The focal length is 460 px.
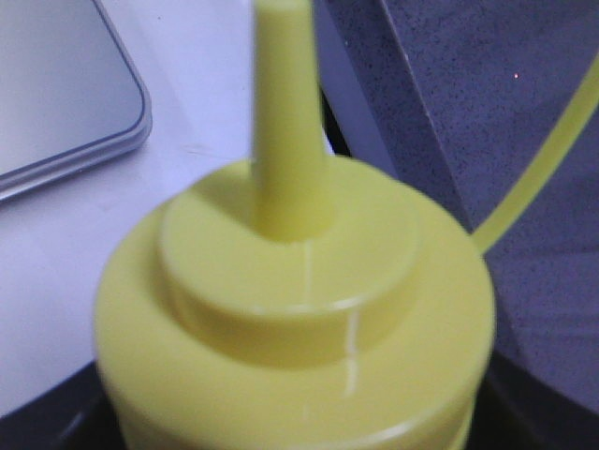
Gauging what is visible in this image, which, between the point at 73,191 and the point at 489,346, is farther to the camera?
the point at 73,191

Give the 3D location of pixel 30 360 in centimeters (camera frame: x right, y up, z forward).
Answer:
(-12.7, -7.0, 22.2)

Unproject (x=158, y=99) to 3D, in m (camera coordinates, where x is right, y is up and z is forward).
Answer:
(-0.087, 0.072, 0.290)

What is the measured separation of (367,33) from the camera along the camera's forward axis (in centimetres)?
31.7

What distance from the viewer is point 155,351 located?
0.060 m

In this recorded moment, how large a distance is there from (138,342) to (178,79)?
26.9cm

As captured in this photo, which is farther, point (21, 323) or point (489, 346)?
point (21, 323)

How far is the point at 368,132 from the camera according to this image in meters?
0.357

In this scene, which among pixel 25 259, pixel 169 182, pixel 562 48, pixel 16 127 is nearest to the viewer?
pixel 16 127

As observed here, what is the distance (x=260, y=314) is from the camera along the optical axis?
5.4 centimetres

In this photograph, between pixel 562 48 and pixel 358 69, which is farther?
pixel 562 48

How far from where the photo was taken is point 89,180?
0.254 metres

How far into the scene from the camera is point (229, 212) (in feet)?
0.222

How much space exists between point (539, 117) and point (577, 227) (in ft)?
0.390

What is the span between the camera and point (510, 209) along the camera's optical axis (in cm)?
10.5

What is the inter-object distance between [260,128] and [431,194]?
0.300 m

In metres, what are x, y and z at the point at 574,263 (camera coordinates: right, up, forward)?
(0.267, -0.048, 0.448)

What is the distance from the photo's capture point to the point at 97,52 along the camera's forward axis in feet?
0.761

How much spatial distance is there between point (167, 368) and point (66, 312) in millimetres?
206

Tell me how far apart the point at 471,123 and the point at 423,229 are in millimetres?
310

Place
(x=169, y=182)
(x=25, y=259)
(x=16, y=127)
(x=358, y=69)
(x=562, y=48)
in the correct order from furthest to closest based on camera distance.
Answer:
1. (x=562, y=48)
2. (x=358, y=69)
3. (x=169, y=182)
4. (x=25, y=259)
5. (x=16, y=127)

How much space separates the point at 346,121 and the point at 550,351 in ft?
0.824

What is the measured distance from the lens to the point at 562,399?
0.215 feet
